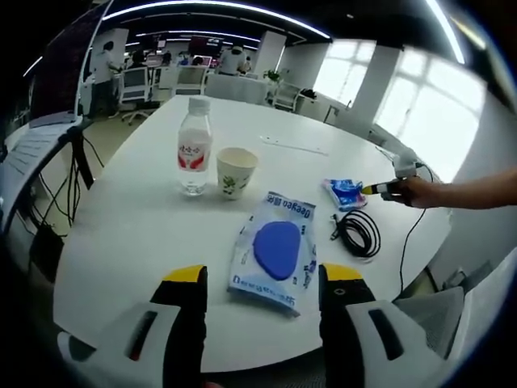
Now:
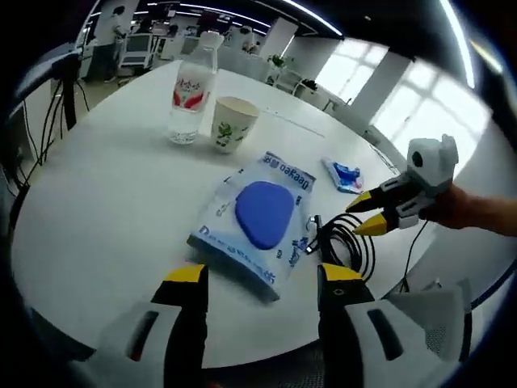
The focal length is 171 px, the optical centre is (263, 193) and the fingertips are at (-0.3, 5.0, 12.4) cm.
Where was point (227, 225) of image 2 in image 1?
[251, 268]
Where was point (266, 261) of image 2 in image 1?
[285, 289]
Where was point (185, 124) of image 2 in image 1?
[194, 181]
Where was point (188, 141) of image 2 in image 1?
[199, 192]
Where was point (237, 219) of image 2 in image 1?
[257, 261]
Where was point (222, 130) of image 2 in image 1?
[226, 181]
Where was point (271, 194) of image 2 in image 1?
[279, 231]
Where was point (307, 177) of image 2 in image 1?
[307, 206]
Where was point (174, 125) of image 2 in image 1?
[185, 182]
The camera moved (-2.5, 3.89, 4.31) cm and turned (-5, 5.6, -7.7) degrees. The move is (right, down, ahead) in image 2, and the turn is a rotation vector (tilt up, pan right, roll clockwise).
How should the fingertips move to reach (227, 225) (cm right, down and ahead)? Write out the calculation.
Same point in image 1: (251, 268)
Lens distortion: too large to triangulate
Depth by eye ≈ 17.2 cm
Right of the camera = (x - centre x) × depth / focal length = (227 - 263) × 17.2 / 171 = -3.6 cm
Down from the camera = (y - centre y) × depth / focal length = (225 - 193) × 17.2 / 171 = 3.2 cm
Offset = (right, down, depth) - fingertips = (-3.6, 3.2, 17.2) - (-0.3, 5.0, 12.4) = (-3.3, -1.8, 4.8) cm
Would the fingertips close on that exact spot? no
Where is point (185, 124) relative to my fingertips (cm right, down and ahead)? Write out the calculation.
Same point in image 1: (194, 181)
Lens distortion: too large to triangulate
Depth by eye ≈ 21.8 cm
Right of the camera ≈ -11.5 cm
Down from the camera ≈ -10.0 cm
Offset = (right, down, depth) - fingertips = (-11.5, -10.0, 21.8) - (-0.3, 5.0, 12.4) = (-11.2, -15.0, 9.4) cm
Would the fingertips close on that exact spot? no
